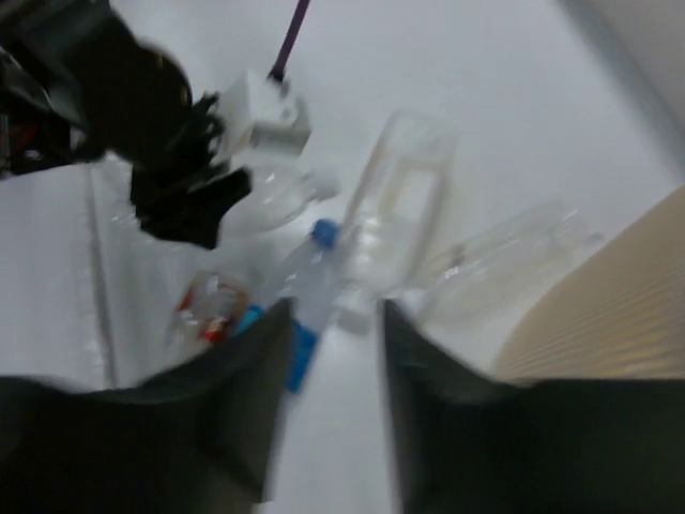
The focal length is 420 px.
the white cap @ (324, 181) width, estimated - 3 cm
estimated depth of the white cap @ (324, 181) - 50 cm
